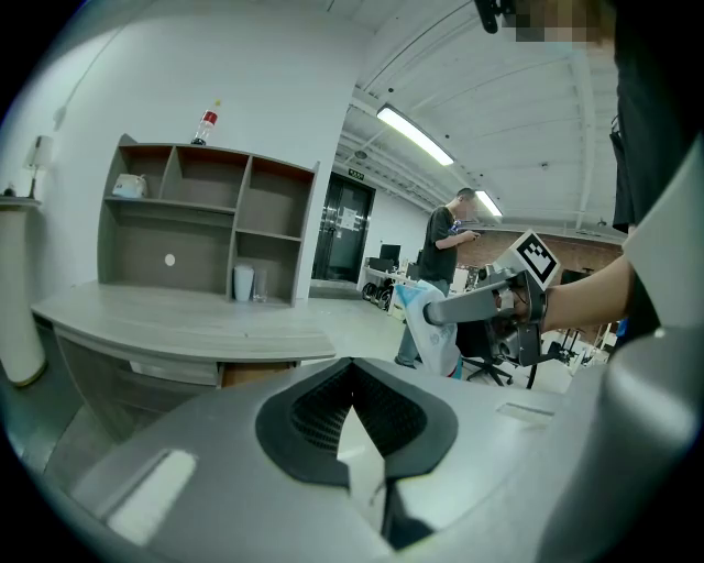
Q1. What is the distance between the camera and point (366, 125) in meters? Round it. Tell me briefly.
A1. 1.9 metres.

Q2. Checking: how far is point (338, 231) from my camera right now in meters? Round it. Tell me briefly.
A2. Somewhere near 3.7 metres.

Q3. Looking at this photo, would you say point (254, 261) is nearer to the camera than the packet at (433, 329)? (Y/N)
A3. N

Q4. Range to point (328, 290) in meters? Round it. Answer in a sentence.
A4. The depth is 3.5 metres.

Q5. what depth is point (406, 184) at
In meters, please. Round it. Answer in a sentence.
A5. I'd estimate 3.6 metres.

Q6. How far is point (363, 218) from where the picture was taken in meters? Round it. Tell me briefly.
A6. 3.9 metres or so.

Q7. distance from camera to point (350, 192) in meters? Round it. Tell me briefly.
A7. 3.6 metres or so.

